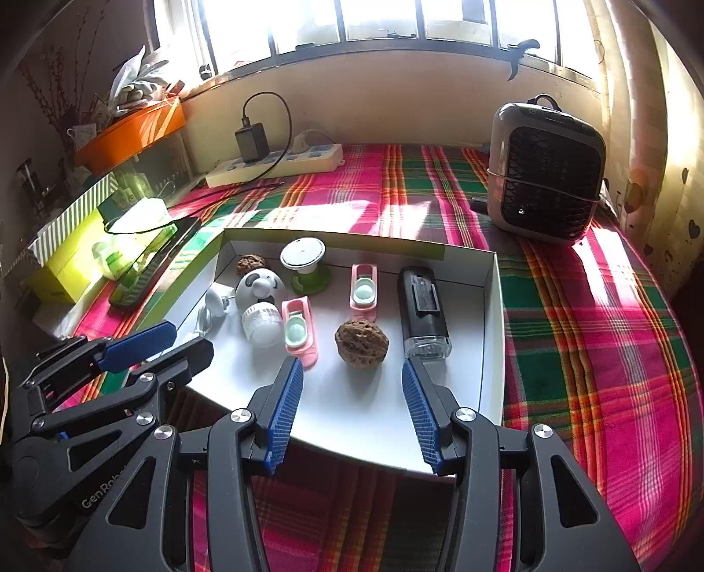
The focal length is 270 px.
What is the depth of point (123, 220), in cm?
28.5
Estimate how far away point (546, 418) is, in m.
0.120
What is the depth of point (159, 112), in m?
0.330
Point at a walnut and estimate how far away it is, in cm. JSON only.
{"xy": [363, 344], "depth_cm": 14.9}
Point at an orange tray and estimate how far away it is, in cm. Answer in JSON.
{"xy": [170, 112], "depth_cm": 35.7}
